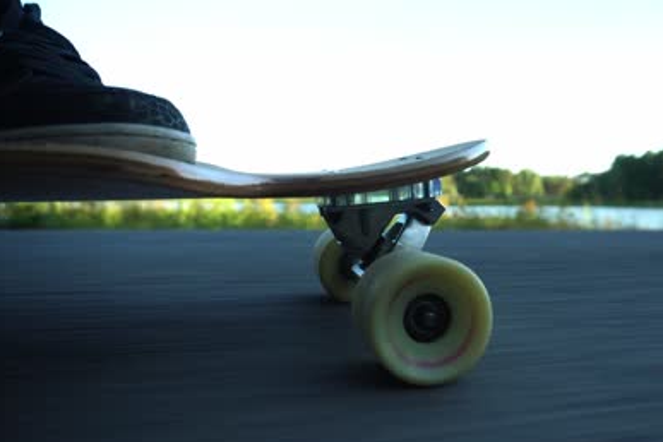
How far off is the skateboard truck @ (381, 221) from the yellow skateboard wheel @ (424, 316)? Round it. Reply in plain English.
A string stretched from the yellow skateboard wheel @ (424, 316) to the skateboard truck @ (381, 221) would measure 13 centimeters.
